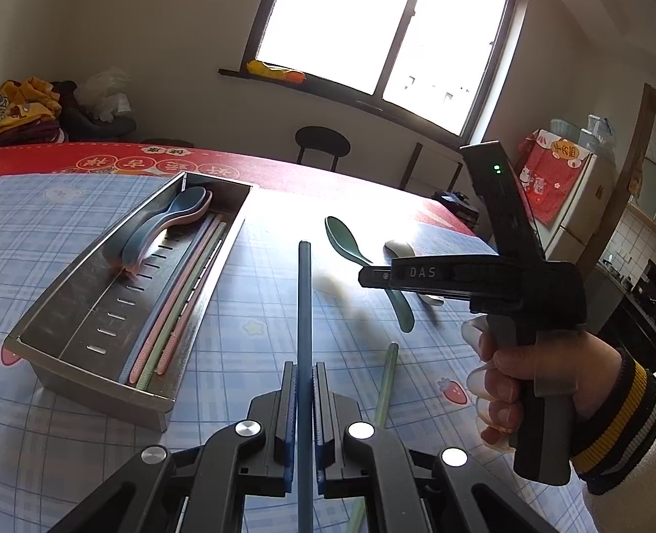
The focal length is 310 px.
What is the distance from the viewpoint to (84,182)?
30.9 cm

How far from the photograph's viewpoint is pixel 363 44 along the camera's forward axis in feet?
4.11

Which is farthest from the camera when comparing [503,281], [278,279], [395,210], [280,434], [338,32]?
[338,32]

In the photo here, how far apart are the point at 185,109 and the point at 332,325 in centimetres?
123.2

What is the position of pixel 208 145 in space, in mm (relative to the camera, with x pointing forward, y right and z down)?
(1180, -503, -537)

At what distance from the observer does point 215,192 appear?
1.078ft

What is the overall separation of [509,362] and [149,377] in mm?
209

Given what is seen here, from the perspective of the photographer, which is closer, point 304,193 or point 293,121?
point 304,193

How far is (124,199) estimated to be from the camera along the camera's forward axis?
304mm

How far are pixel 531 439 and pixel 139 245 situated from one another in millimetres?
307

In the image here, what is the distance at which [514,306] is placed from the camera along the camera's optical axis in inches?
5.52

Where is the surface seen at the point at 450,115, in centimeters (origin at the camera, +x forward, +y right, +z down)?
(163.6, 77.8, -94.7)

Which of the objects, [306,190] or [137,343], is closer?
[137,343]

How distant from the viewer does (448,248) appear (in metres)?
0.52

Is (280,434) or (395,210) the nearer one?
(280,434)

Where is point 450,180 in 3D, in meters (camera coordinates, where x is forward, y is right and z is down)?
(1.711, 0.749, -0.529)

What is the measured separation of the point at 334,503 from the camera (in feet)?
0.40

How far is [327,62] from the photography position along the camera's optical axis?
1.27 m

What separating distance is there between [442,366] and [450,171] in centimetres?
170.8

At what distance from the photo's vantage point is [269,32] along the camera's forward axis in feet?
3.59

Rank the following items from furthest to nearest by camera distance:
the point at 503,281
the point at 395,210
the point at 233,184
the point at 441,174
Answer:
the point at 441,174, the point at 395,210, the point at 233,184, the point at 503,281

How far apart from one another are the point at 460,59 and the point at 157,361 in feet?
6.79
